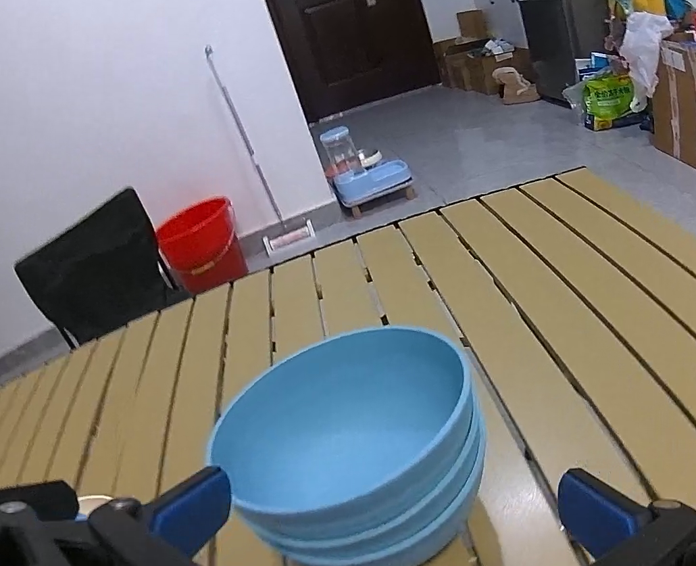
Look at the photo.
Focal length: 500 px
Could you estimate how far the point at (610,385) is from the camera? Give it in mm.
Approx. 319 mm

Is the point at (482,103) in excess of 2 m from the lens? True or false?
True

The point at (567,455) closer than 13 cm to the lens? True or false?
False

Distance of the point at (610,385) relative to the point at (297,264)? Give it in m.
Approx. 0.419 m

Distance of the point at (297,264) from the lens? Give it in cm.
Approx. 64.2 cm

